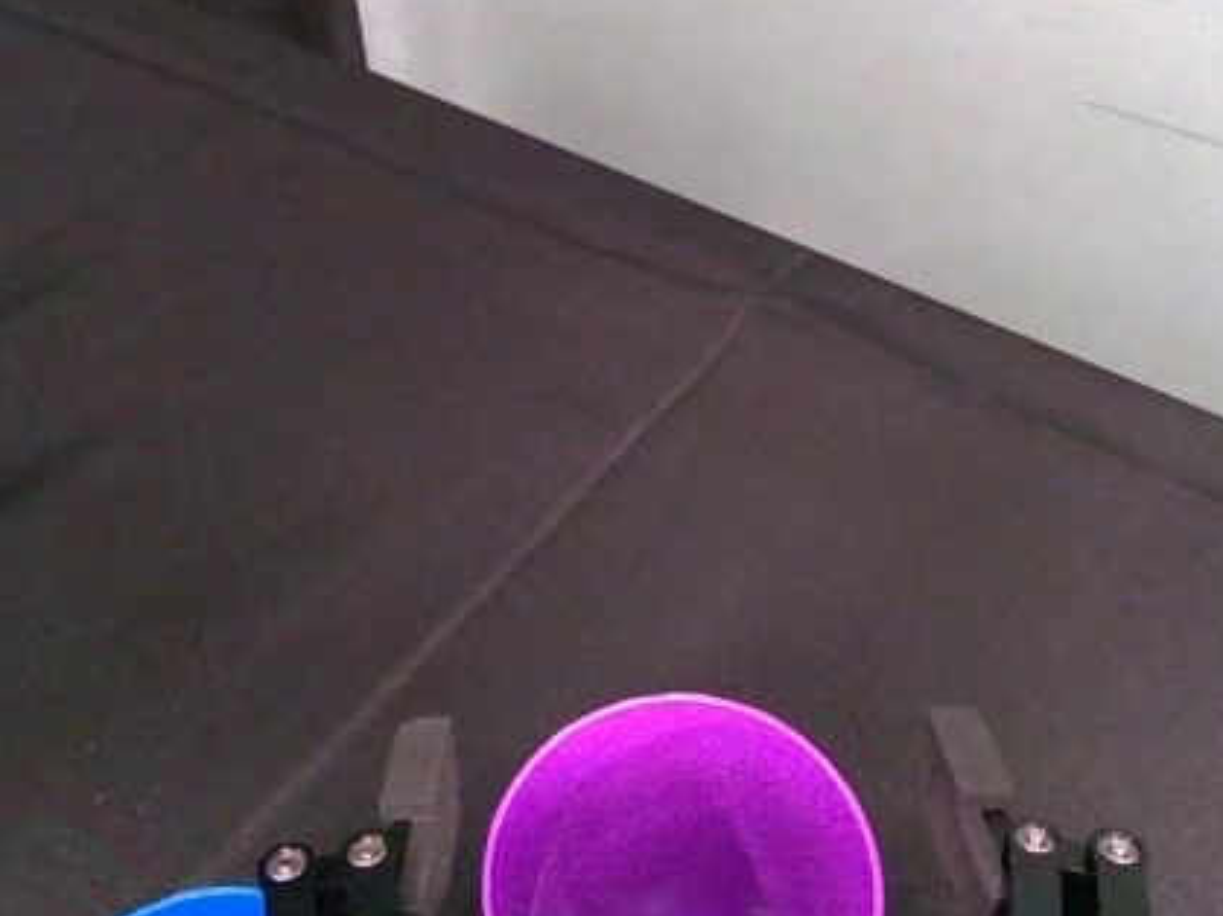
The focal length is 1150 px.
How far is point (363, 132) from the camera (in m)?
0.522
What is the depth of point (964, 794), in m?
0.156
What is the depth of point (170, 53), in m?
0.581
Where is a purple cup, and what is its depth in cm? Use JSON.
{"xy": [678, 841], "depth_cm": 22.3}
